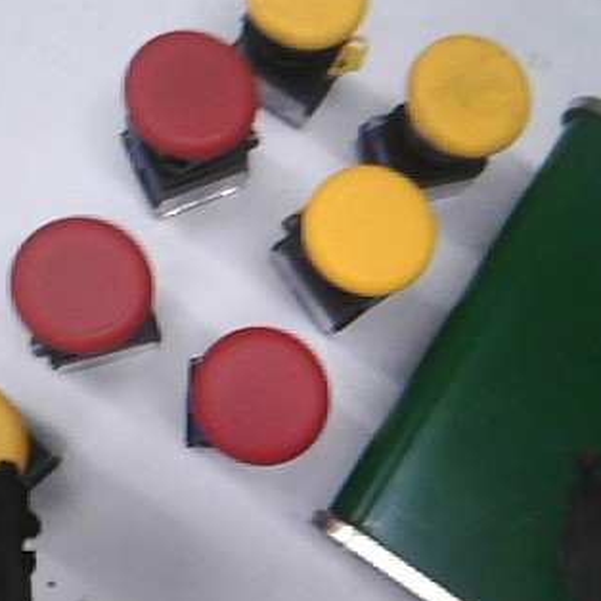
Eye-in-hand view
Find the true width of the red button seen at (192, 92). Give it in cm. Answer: 3.7 centimetres
